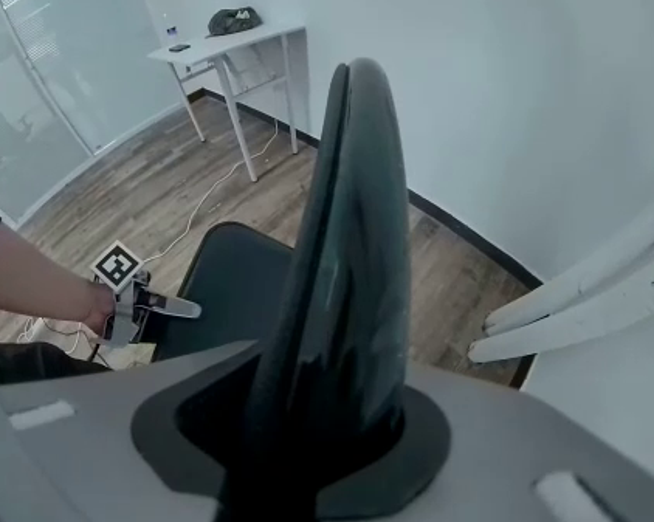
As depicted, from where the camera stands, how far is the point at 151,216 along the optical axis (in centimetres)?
129.3

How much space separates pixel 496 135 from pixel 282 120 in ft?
4.639

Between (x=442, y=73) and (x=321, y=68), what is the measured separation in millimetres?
640

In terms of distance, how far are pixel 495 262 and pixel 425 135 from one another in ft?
2.411

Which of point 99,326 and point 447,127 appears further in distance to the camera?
point 447,127

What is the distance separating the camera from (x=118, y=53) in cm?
113.7

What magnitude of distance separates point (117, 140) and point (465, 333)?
11.141 feet

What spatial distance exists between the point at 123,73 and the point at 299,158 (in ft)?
6.865

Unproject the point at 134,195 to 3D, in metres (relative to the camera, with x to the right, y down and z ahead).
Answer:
(-1.473, -0.465, 1.395)

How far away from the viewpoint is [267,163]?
146.0 centimetres

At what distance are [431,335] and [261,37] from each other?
151.2cm

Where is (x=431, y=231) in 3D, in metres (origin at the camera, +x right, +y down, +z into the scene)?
(0.557, -0.146, 1.202)

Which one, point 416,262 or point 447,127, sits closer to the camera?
point 447,127

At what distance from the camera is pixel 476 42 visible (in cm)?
51.6

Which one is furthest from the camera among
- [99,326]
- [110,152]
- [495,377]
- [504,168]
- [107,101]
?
[110,152]

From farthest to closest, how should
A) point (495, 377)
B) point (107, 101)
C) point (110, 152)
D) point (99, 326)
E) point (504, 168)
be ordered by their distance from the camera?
1. point (110, 152)
2. point (107, 101)
3. point (495, 377)
4. point (504, 168)
5. point (99, 326)

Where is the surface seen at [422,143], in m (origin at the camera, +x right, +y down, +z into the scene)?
(0.451, -0.526, 0.969)

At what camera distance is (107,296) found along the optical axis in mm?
270

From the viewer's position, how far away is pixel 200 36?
3.048 feet

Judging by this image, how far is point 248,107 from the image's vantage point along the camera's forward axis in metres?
1.710

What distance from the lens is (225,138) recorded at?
1.654 meters

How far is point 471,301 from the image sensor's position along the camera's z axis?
3.387 feet

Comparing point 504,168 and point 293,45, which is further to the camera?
point 293,45
